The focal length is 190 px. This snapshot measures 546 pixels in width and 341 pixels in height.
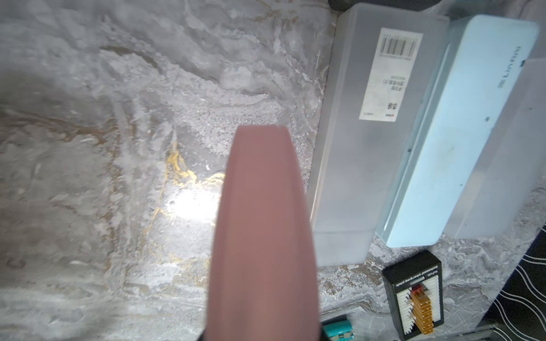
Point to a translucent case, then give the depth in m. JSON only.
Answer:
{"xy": [349, 148], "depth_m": 0.156}

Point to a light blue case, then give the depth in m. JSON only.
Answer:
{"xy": [461, 132], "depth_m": 0.166}

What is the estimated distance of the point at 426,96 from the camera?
0.526 feet

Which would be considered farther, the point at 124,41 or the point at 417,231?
the point at 417,231

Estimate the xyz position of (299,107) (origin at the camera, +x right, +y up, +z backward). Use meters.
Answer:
(0.028, 0.048, -0.162)

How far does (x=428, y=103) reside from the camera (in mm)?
161

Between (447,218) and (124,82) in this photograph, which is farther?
(447,218)

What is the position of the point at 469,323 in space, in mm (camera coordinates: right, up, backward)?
(374, -266, -350)

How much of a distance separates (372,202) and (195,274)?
0.197m

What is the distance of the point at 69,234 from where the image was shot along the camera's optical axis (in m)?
0.173

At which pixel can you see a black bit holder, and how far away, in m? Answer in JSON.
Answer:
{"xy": [414, 294], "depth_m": 0.257}

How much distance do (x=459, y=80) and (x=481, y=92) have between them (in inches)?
1.04

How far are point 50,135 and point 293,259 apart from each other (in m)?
0.194

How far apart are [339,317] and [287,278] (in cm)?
30.2

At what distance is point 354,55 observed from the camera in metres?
0.131

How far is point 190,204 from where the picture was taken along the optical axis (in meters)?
0.180

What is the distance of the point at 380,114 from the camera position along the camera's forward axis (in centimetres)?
14.9

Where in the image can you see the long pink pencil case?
(263,236)

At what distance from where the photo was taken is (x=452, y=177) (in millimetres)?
182

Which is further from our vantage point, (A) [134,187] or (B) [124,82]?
(A) [134,187]

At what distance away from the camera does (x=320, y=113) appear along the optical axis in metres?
0.167
